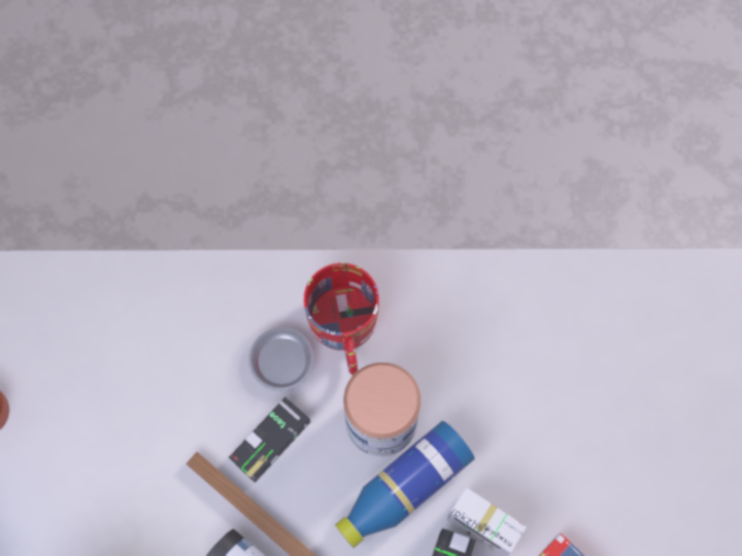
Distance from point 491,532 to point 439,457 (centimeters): 8.8
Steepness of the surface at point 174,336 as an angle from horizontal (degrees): 0
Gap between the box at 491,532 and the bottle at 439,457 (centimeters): 1.6
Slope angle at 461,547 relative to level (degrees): 0
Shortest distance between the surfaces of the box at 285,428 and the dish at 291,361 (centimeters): 0.8
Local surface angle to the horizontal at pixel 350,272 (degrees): 89
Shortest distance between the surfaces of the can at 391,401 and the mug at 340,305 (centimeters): 1.2
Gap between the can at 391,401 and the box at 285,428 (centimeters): 3.6
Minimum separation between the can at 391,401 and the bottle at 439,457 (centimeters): 0.5
